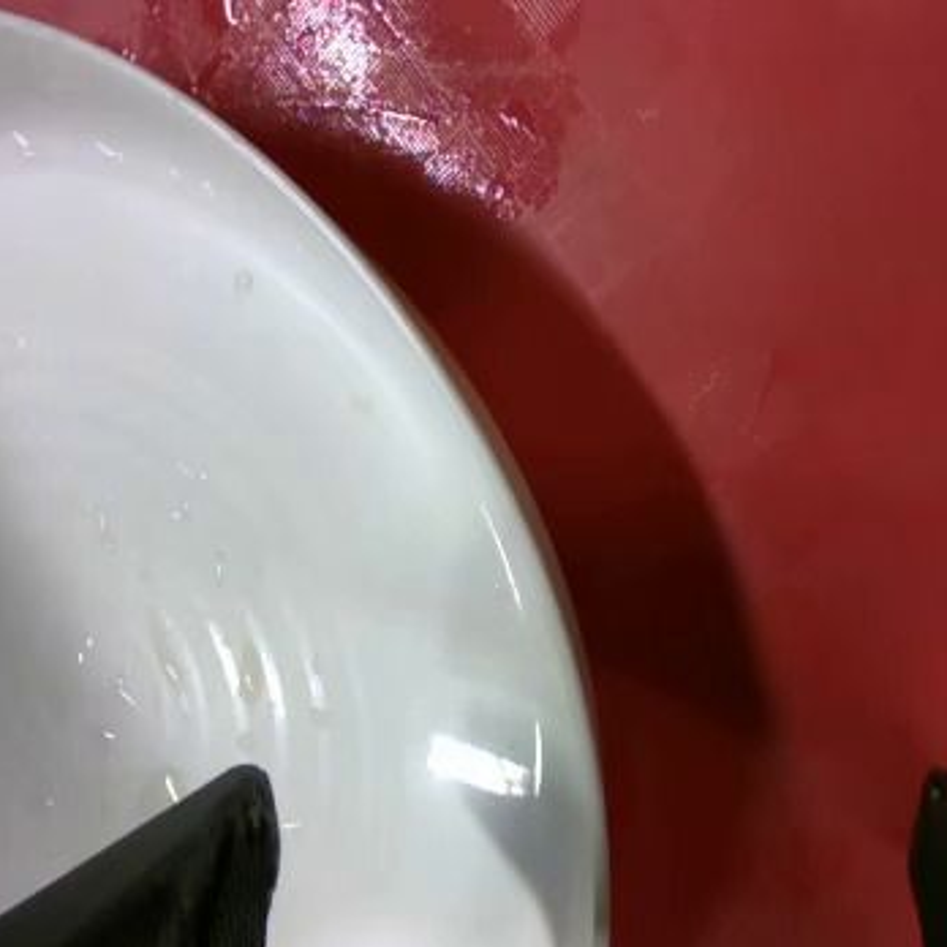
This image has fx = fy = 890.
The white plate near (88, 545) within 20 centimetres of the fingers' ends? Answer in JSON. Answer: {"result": true}
